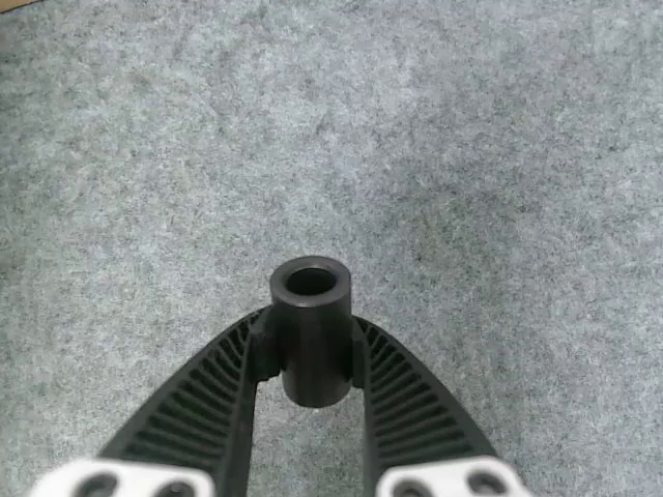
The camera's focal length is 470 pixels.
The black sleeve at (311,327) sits 11.3 cm from the camera.
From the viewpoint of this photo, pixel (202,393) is 9.6 cm away.
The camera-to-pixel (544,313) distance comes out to 22.7 cm.
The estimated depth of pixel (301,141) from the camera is 23.9 cm.
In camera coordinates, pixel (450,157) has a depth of 23.7 cm.
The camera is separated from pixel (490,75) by 24.2 cm.
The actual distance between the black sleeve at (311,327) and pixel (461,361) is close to 13.3 cm.
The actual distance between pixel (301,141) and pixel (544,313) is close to 14.7 cm.
